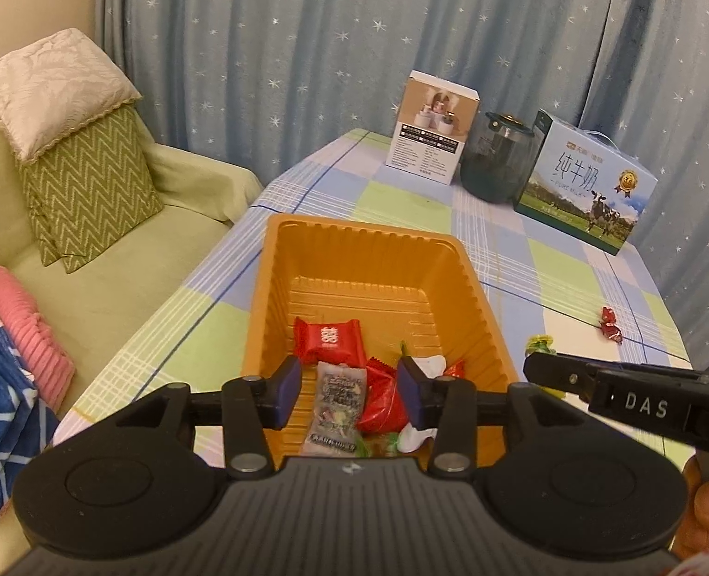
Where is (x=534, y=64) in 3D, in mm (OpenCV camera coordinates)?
(418, -510, 595)

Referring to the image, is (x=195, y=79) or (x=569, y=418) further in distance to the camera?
(x=195, y=79)

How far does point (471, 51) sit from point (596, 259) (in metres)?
0.540

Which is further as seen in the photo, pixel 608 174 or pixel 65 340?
pixel 65 340

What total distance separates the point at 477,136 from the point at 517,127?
81mm

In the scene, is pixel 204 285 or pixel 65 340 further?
pixel 65 340

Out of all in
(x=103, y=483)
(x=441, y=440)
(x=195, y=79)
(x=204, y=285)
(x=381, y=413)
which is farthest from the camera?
(x=195, y=79)

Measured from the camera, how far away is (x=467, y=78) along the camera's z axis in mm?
689

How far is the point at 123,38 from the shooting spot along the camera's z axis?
0.746 meters

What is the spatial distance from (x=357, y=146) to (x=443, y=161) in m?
0.187

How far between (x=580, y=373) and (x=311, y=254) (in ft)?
0.949

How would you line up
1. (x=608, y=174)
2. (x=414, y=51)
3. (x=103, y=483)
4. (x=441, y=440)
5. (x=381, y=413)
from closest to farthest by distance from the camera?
(x=103, y=483) < (x=441, y=440) < (x=381, y=413) < (x=608, y=174) < (x=414, y=51)

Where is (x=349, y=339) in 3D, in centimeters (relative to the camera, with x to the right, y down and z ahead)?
(-0.5, 4.6, 30.7)

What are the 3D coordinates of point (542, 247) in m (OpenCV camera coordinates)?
(0.335, -0.071, 0.551)

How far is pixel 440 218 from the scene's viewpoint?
53.5cm

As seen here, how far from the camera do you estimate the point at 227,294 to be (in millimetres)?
346

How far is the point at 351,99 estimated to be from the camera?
79.9 cm

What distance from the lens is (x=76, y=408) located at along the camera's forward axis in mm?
216

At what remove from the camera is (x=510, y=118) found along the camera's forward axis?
0.543 metres

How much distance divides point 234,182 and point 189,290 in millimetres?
634

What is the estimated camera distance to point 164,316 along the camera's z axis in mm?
308

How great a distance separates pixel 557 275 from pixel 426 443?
0.394 metres

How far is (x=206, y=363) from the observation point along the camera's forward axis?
11.26 inches
